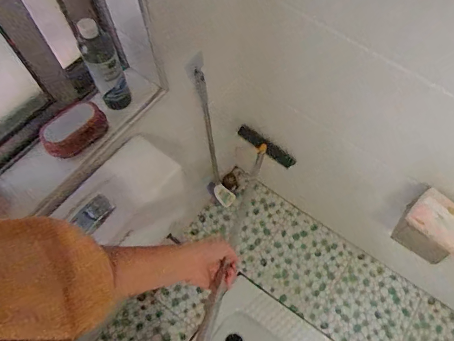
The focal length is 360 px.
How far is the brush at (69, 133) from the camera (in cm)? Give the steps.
Edge pixels: (46, 151), (101, 110)
Actual span parallel to the image plane ~ 12.4 cm
Apparent span = sqrt((101 - 46)**2 + (151 - 110)**2) = 69 px
Distance from the camera = focal length * actual span / apparent span = 360 * 12.4 / 69 = 64.7 cm
